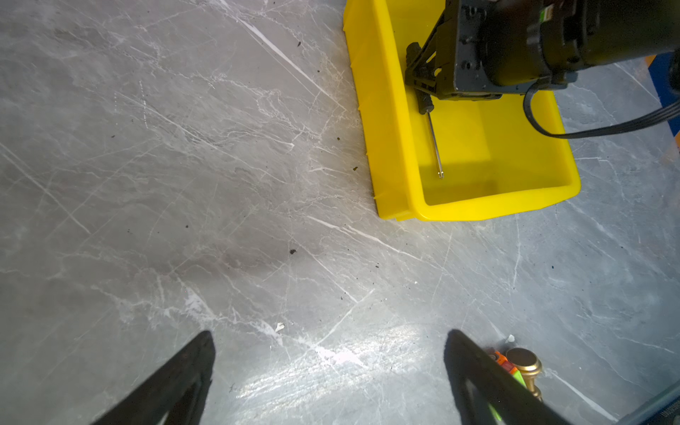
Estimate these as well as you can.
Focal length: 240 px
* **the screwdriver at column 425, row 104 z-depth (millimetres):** 262
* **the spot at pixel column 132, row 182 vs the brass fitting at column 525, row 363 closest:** spot at pixel column 132, row 182
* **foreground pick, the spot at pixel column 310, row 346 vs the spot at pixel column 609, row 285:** spot at pixel column 310, row 346
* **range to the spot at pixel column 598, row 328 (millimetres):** 292
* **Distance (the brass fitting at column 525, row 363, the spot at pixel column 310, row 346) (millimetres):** 208
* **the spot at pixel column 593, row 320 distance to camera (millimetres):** 292
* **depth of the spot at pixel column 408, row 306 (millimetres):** 233
